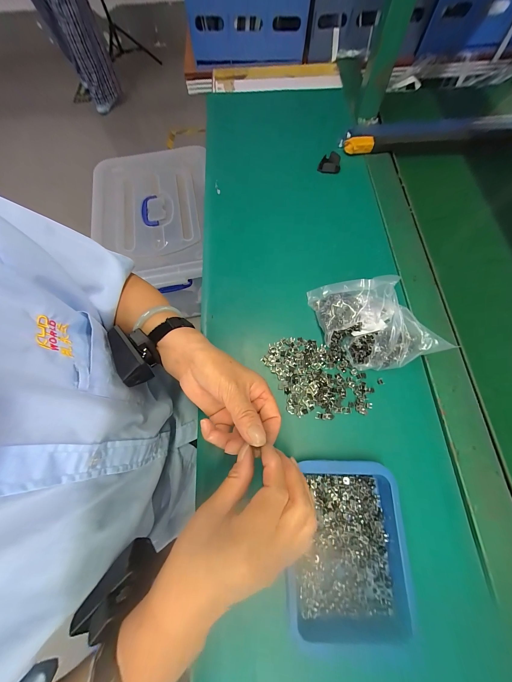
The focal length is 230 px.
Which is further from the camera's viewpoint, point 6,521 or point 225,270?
point 225,270

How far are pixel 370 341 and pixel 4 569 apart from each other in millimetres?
374

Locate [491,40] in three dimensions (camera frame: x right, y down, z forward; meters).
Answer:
(0.557, -0.711, 0.555)

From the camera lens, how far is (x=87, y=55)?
1456 mm

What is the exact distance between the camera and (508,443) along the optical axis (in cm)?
31.3

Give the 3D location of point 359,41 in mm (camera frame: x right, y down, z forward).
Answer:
(248, -719, 563)

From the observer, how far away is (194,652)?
0.520 ft

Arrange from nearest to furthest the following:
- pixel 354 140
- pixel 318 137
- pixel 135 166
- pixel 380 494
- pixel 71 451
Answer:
pixel 71 451 < pixel 380 494 < pixel 354 140 < pixel 318 137 < pixel 135 166

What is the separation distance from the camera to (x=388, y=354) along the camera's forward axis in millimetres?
302

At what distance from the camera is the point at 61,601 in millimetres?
174

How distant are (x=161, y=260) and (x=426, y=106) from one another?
86.9 centimetres

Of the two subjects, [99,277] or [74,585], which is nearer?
[74,585]

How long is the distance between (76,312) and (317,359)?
0.921 ft

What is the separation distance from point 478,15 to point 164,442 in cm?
111.2

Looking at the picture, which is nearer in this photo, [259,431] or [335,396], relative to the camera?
[259,431]

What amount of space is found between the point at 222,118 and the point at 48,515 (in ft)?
2.666

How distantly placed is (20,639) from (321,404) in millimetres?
298

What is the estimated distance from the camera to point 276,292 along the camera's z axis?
968 mm

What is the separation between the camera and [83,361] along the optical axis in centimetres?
21.4

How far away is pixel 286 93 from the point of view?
0.539 meters

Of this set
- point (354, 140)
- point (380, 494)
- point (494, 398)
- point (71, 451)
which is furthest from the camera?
point (354, 140)

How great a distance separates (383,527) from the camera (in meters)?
0.252

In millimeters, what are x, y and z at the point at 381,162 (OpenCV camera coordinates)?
(237, -337, 444)
